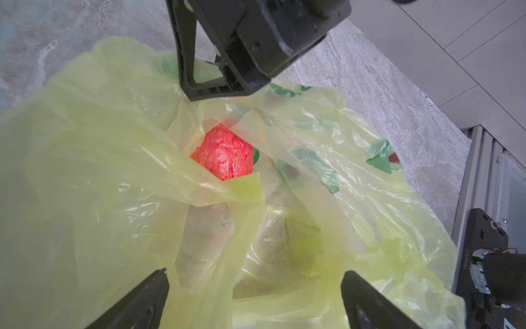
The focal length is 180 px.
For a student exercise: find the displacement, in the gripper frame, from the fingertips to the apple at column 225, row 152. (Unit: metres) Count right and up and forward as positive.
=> [-0.030, 0.022, 0.105]
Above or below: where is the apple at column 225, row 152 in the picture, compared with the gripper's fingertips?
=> above
